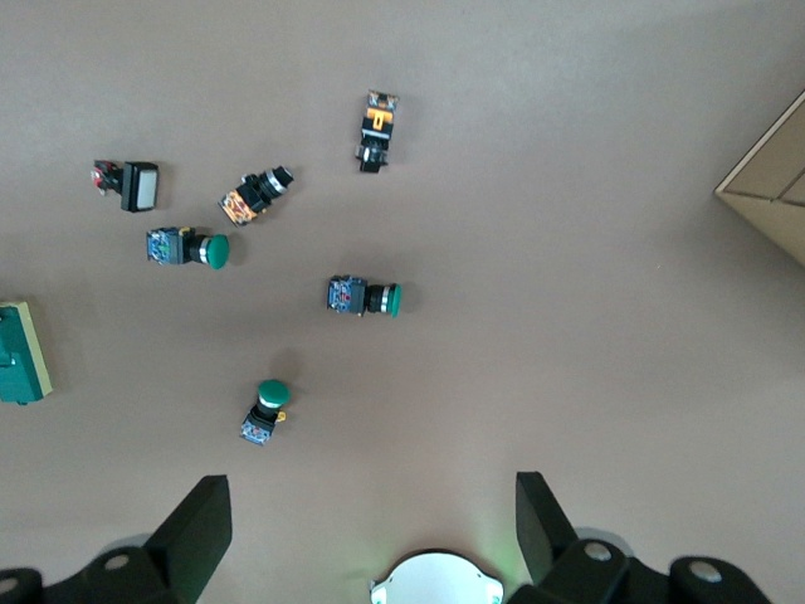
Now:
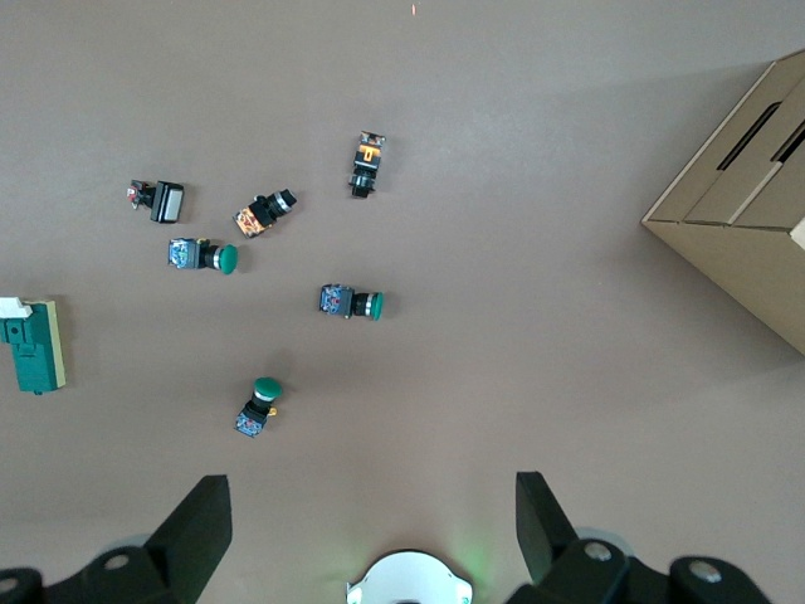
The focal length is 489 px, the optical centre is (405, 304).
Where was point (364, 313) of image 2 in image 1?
[379, 310]
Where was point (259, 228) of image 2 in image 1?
[251, 214]
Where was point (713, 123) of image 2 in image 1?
out of view
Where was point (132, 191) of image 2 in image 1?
[97, 175]
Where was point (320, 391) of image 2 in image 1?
[333, 393]
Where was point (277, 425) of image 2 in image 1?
[287, 430]
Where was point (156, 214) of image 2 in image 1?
[128, 202]
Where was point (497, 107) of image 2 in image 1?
[539, 51]
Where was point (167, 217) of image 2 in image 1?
[141, 204]
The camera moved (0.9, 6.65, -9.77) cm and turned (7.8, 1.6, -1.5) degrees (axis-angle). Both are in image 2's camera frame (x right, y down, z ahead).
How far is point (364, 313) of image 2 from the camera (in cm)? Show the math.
Match in image 1: (379, 310)
Lens distortion: small
Without the rotation = (379, 310) rotated by (-7.8, -1.6, 1.5) degrees = (364, 376)
Shift in y = 376 - 313 = 63 px
Pixels from centre = 376 - 304 = 72 px
Depth = (focal length * move down - pixels from centre * move ahead) / shift = (489 * 6.65 - 72 * (-9.77)) / 63 = (3251.85 - (-703.44)) / 63 = 3955.29 / 63 = 62.8 cm
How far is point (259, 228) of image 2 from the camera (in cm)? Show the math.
Match in image 1: (251, 214)
Lens distortion: small
Without the rotation = (251, 214) rotated by (-7.8, -1.6, 1.5) degrees = (240, 277)
Shift in y = 277 - 228 = 49 px
Pixels from centre = 277 - 304 = -27 px
Depth = (focal length * move down - pixels from centre * move ahead) / shift = (489 * 6.65 - (-27) * (-9.77)) / 49 = (3251.85 - 263.79) / 49 = 2988.06 / 49 = 61.0 cm
